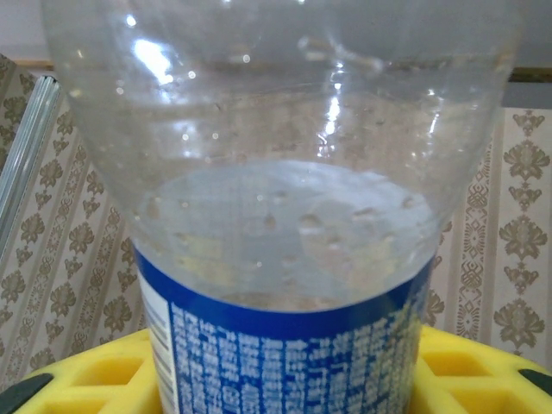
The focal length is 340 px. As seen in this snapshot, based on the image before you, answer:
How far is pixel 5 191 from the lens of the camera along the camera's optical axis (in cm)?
77.7

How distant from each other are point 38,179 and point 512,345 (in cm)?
102.6

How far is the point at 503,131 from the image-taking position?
0.589 meters

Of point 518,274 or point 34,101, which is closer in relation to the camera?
point 518,274

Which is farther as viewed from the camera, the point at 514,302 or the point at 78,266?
the point at 78,266

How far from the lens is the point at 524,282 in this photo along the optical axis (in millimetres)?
528

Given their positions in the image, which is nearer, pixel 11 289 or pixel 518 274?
pixel 518 274

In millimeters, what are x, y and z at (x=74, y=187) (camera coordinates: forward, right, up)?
(777, -474, 45)

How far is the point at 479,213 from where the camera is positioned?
22.33 inches

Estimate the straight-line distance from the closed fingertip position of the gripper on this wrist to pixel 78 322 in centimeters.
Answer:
76.0

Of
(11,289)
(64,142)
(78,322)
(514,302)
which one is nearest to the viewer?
(514,302)

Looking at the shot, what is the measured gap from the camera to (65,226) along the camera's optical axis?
2.484 ft

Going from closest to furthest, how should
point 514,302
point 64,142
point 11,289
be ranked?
point 514,302 < point 11,289 < point 64,142

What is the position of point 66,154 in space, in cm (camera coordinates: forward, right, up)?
(80.4, -51.0, 12.5)

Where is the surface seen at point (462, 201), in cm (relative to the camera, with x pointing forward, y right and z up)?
(57.8, 31.8, 0.9)

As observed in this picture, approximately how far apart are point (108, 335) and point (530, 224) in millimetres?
799

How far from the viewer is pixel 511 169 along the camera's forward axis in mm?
572

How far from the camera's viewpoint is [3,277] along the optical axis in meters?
0.763

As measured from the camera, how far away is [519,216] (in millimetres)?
552

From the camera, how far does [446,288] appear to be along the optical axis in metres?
0.552

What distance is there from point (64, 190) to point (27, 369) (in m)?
0.389

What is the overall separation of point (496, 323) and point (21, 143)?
1057 mm

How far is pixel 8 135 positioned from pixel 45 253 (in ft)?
0.961

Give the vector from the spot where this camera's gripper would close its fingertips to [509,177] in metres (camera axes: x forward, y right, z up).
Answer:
(0.476, 0.393, 0.086)

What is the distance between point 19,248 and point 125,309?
1.065 feet

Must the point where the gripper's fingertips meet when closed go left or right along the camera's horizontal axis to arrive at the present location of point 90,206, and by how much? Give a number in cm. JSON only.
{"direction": "left", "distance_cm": 42.6}

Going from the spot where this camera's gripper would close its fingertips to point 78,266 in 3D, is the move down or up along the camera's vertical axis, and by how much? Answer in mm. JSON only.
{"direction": "down", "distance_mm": 95}
